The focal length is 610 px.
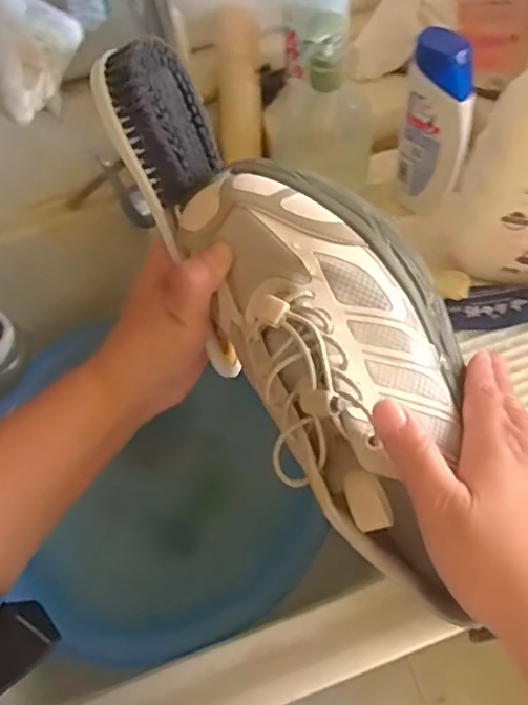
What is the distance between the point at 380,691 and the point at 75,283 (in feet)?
3.22

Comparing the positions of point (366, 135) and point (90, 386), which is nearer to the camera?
point (90, 386)

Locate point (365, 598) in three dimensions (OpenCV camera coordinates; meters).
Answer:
(0.077, 0.186, 0.458)

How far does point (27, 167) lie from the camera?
24.96 inches

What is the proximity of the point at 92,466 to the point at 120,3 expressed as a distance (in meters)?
0.42

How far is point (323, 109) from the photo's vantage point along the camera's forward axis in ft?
1.79

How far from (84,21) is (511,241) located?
399 millimetres

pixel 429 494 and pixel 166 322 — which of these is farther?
pixel 166 322

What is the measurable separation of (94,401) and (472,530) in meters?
0.20

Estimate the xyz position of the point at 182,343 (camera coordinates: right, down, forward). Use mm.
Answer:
(-44, -5, 334)

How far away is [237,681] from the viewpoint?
446mm

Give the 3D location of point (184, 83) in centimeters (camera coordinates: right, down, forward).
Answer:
(-4.2, -14.4, 33.2)

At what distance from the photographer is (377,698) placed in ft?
3.83

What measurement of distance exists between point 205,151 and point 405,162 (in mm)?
273

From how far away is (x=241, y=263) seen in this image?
0.32 meters

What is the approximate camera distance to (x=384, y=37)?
2.047ft

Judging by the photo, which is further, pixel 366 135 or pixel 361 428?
pixel 366 135

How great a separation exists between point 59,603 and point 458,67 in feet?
1.98

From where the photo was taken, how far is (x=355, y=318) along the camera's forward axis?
297 millimetres

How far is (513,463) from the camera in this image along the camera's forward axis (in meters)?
0.25

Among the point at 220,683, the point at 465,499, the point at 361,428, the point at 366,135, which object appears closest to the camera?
the point at 465,499

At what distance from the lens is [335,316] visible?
29.6 cm

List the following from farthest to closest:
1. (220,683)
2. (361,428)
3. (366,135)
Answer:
(366,135) → (220,683) → (361,428)
